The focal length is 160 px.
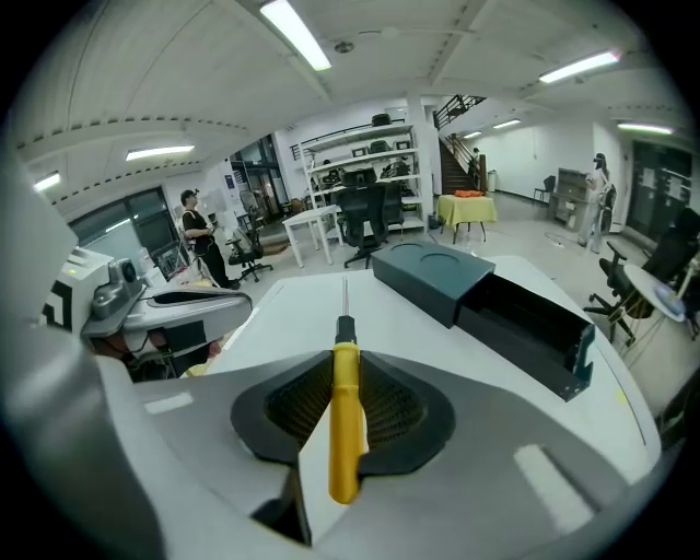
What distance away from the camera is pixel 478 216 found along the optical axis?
1.878m

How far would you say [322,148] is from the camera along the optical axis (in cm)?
266.1

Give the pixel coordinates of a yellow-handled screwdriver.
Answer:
[343,421]

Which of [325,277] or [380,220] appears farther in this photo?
[380,220]

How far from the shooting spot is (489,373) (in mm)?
169

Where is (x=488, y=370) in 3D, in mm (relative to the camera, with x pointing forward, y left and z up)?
(173, -199, -137)

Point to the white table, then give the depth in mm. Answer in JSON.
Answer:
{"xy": [294, 318], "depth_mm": 366}

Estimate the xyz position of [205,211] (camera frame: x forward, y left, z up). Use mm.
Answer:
(3228, 3579, 1557)

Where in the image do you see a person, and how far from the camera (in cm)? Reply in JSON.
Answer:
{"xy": [199, 236], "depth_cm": 182.2}

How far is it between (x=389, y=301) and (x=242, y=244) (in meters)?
2.683

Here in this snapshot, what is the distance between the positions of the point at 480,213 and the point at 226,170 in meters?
6.662

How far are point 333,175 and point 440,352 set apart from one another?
125.65 inches

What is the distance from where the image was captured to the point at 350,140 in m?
2.510

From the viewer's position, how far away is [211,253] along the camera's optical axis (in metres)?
2.009

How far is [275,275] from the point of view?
257.4 centimetres

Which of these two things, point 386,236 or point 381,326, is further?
point 386,236

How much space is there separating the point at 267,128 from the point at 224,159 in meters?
1.517

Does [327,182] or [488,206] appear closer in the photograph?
[488,206]

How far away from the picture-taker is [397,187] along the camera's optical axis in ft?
6.561

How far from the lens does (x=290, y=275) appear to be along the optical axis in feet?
8.043
